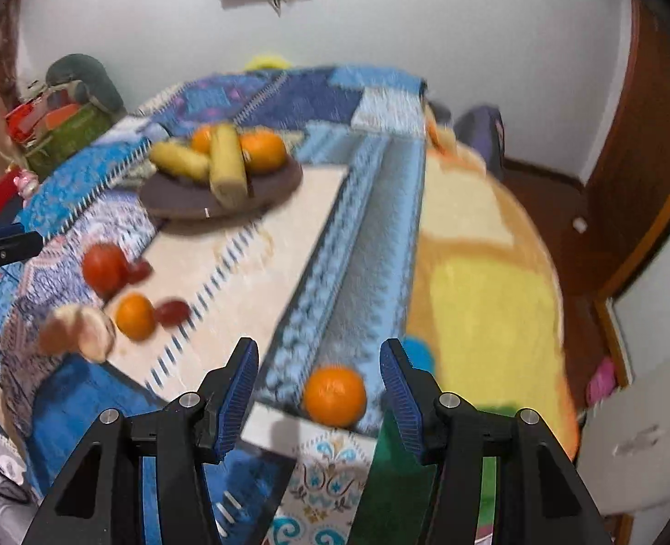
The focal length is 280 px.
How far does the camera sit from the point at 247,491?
0.404 ft

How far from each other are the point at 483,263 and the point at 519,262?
0.173 ft

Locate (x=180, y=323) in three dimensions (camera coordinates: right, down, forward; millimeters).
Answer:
(-114, 38, 187)

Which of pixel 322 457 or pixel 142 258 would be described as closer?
pixel 322 457

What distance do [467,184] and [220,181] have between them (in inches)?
10.77

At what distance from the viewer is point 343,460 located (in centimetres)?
14.4

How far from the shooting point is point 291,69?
0.56 m

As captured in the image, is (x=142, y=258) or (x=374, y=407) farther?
(x=142, y=258)

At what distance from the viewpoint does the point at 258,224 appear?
0.852 ft

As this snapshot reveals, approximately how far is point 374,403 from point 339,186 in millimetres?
219

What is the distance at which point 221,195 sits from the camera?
0.24 metres

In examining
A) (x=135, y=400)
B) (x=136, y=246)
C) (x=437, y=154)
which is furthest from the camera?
(x=437, y=154)

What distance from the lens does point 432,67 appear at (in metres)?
1.05

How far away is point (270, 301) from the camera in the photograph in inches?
8.33

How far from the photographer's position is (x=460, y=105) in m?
1.19

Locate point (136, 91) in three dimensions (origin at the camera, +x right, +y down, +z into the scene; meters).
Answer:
(-1.080, -1.023, 1.047)

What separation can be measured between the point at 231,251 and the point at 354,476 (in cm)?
20.1

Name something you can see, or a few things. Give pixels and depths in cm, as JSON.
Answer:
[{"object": "yellow-orange blanket", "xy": [486, 294], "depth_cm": 21.8}, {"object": "red tomato", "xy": [104, 267], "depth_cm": 18.6}, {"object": "pale wrapped banana-shaped fruit", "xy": [78, 333], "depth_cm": 15.8}, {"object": "dark round plate", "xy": [179, 198], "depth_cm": 27.8}]
